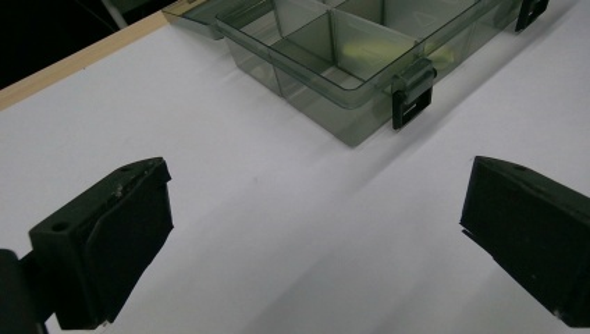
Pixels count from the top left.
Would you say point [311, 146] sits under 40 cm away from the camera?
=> Yes.
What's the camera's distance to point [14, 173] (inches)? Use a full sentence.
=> Along the camera's viewing axis, point [14, 173] is 8.3 in out.
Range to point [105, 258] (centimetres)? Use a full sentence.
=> From the viewpoint of this photo, point [105, 258] is 6.3 cm away.
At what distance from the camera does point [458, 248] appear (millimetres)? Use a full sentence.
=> From the viewpoint of this photo, point [458, 248] is 127 mm away.
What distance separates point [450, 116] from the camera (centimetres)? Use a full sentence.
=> The camera is separated from point [450, 116] by 17.0 cm.
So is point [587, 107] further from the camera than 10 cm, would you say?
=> Yes.
